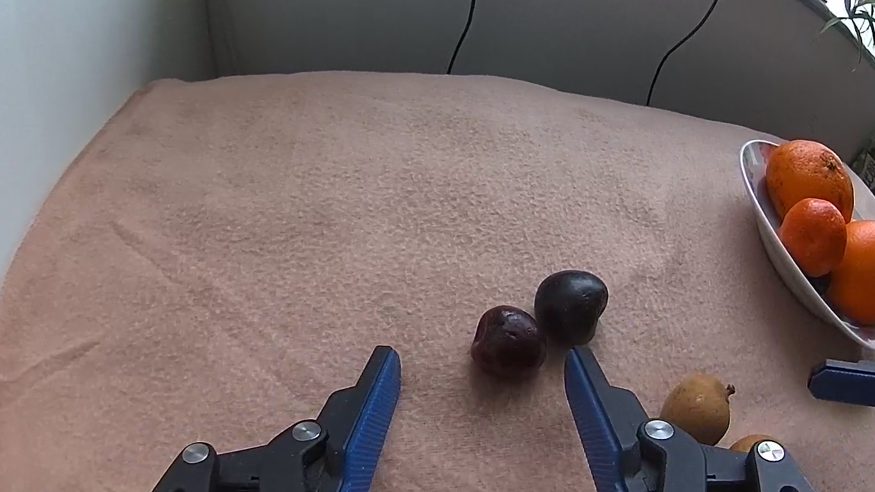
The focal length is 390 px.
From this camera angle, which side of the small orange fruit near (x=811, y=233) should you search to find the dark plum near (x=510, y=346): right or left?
Left.
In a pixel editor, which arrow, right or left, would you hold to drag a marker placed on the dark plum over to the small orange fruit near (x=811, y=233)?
Right.
